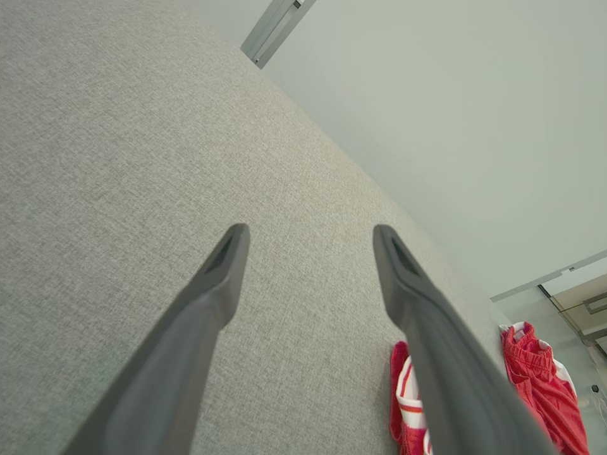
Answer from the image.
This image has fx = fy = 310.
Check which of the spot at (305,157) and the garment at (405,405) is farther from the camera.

The spot at (305,157)

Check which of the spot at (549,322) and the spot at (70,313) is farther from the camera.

The spot at (549,322)

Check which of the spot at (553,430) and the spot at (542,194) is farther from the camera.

The spot at (542,194)

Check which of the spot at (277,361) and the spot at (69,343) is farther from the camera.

The spot at (277,361)

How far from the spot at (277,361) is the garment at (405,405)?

Approx. 9.4 centimetres

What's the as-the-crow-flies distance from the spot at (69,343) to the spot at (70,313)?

Approx. 1.3 centimetres

